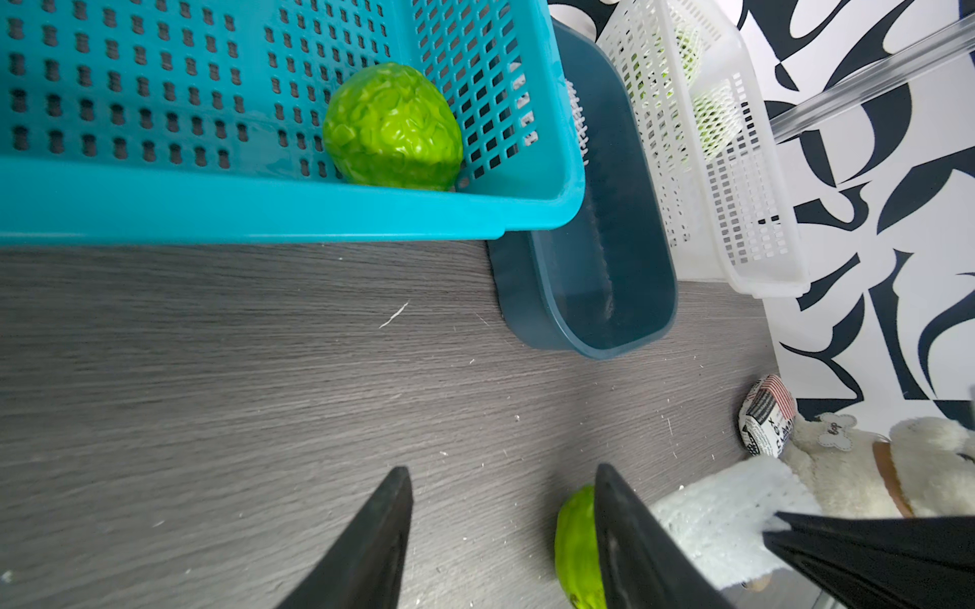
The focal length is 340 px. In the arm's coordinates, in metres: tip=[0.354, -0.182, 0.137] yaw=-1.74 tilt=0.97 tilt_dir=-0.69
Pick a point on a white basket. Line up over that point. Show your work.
White basket: at (716, 252)
Spot straight below the gripper: (367, 452)
Gap right in the picture ≈ 0.229 m
Gap up in the picture ≈ 0.136 m
Picture right, in the arm's axes = (cos(yaw), sin(yaw)) = (cos(-1.74), sin(-1.74)) = (-0.168, -0.986)
Picture up, in the arm's axes = (-sin(yaw), cos(yaw)) = (0.986, -0.168)
Move = gap right × picture right + gap up × picture up = 0.229 × (-0.168, -0.986) + 0.136 × (0.986, -0.168) = (0.096, -0.249) m
Target = tip + move = (0.354, -0.182) + (0.096, -0.249) = (0.450, -0.431) m
Distance to move = √(0.096² + (-0.249)²) = 0.267 m
Lined up before the move (within 0.02 m)? 0.267 ≥ 0.02, so no
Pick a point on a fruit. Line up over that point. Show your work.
Fruit: at (391, 132)
Spot straight below the gripper: (367, 452)
Gap right in the picture ≈ -0.026 m (measured parallel to the ground, though from here the point appears right of the landing spot)
Gap up in the picture ≈ 0.139 m
Picture right, in the arm's axes = (cos(yaw), sin(yaw)) = (cos(-1.74), sin(-1.74)) = (-0.168, -0.986)
Picture up, in the arm's axes = (-sin(yaw), cos(yaw)) = (0.986, -0.168)
Move = gap right × picture right + gap up × picture up = -0.026 × (-0.168, -0.986) + 0.139 × (0.986, -0.168) = (0.141, 0.002) m
Target = tip + move = (0.354, -0.182) + (0.141, 0.002) = (0.495, -0.180) m
Distance to move = √(0.141² + 0.002²) = 0.141 m
Lined up before the move (within 0.02 m)? 0.141 ≥ 0.02, so no
